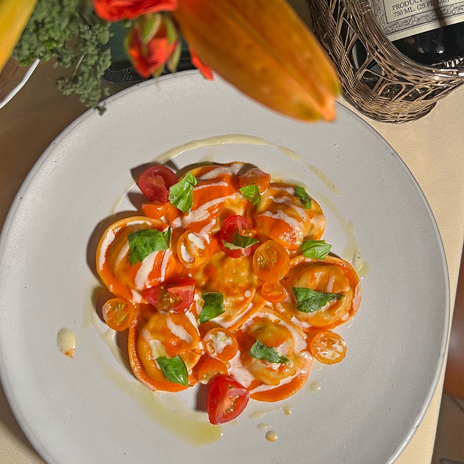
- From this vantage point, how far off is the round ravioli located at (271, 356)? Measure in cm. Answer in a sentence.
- The round ravioli located at (271, 356) has a depth from the camera of 40.3 cm.
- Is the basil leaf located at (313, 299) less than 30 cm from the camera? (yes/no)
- No.
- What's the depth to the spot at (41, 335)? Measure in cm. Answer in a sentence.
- The picture puts the spot at (41, 335) at a depth of 39.0 cm.
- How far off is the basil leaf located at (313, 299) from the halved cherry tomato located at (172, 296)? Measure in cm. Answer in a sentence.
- The halved cherry tomato located at (172, 296) and the basil leaf located at (313, 299) sit about 8.9 cm from each other.
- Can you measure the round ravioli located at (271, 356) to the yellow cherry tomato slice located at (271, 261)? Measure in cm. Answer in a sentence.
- The yellow cherry tomato slice located at (271, 261) lies at a distance from the round ravioli located at (271, 356) of about 5.9 cm.
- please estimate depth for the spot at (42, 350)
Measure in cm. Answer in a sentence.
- The depth at the spot at (42, 350) is 38.9 cm.
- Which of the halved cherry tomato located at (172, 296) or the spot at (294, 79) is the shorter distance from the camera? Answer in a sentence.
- In this photo, of the halved cherry tomato located at (172, 296) and the spot at (294, 79), the one closer to the camera is the spot at (294, 79).
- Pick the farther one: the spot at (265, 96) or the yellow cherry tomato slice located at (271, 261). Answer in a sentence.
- Measured from the camera, the farther of the spot at (265, 96) and the yellow cherry tomato slice located at (271, 261) is the yellow cherry tomato slice located at (271, 261).
